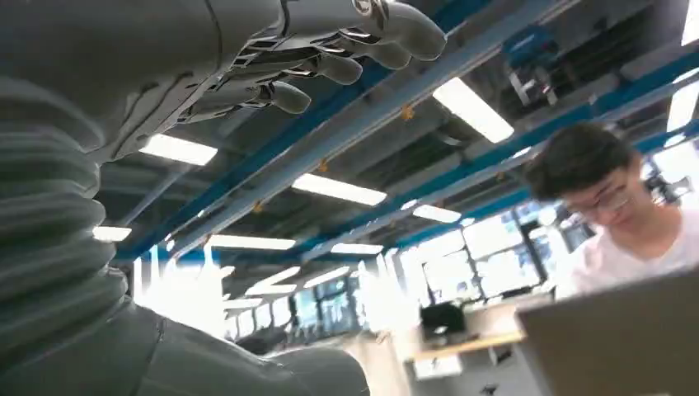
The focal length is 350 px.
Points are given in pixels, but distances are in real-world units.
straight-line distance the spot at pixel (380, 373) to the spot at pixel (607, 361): 16.6 in
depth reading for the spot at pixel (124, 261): 143.9 in
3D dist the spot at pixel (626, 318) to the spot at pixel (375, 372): 17.5 in
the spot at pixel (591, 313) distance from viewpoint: 10.9 in
